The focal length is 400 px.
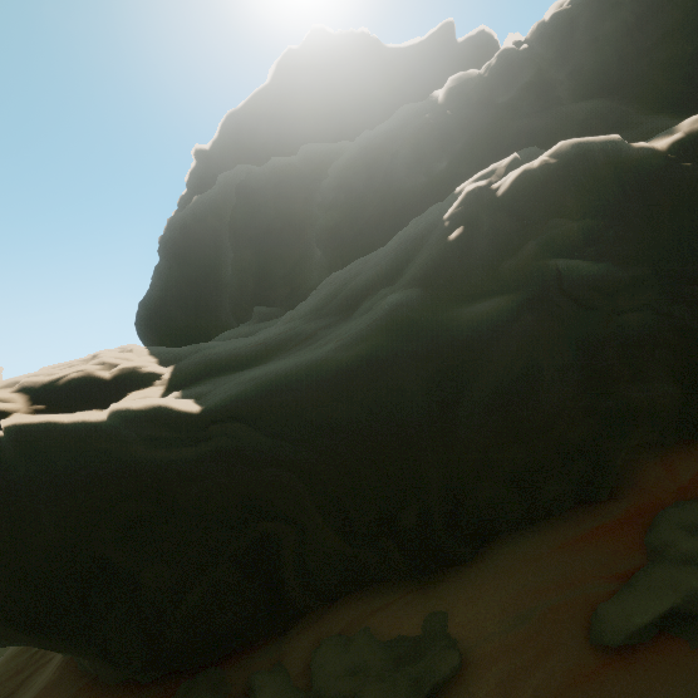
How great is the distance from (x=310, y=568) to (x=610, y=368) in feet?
30.6

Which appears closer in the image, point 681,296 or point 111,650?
point 681,296

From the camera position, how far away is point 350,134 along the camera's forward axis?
45.1m

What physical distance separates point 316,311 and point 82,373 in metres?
7.75

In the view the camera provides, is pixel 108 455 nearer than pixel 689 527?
No

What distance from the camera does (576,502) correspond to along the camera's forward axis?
9.48 meters

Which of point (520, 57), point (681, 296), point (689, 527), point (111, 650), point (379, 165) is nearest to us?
point (689, 527)

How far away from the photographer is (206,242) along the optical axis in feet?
97.2

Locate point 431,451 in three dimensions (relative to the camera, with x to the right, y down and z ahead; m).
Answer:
(1.77, 2.17, 8.63)

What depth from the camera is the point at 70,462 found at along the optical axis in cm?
1025

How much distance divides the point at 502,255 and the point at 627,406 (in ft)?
16.4

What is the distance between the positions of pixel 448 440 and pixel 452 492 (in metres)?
1.29

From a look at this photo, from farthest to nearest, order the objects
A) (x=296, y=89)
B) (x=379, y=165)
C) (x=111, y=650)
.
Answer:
(x=296, y=89) > (x=379, y=165) > (x=111, y=650)

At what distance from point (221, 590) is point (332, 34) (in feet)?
181

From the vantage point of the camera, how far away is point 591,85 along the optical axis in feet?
63.5

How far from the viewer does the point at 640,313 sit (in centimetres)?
948

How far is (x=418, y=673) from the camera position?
25.9 ft

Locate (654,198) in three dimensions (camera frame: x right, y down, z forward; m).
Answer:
(7.29, -3.59, 9.16)

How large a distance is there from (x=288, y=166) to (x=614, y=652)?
30.0 metres

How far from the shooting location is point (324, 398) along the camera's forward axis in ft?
28.6

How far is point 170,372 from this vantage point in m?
13.3

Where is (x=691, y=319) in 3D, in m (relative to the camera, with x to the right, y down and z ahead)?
(8.31, -0.73, 9.41)

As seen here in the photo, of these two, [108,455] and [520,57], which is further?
[520,57]
